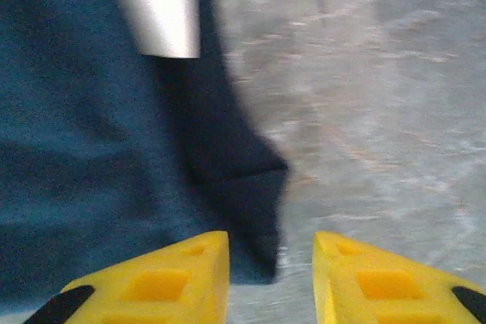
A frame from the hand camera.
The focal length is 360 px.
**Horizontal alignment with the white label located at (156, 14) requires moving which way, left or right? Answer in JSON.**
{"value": "left"}

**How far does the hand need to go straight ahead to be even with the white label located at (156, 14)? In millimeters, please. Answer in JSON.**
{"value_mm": 58}

